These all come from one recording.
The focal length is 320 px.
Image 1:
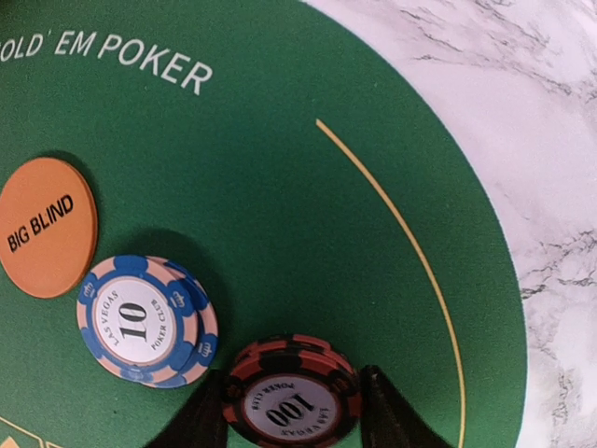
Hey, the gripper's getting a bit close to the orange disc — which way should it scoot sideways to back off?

right

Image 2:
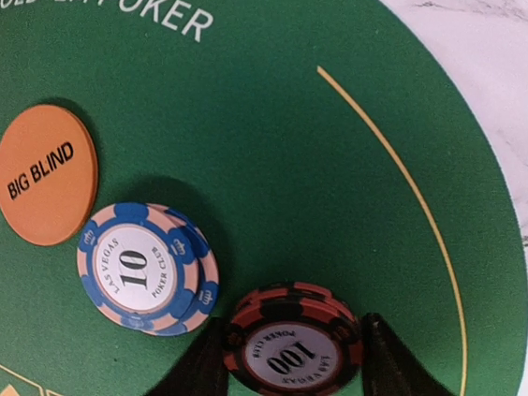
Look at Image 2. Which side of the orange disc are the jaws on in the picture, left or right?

right

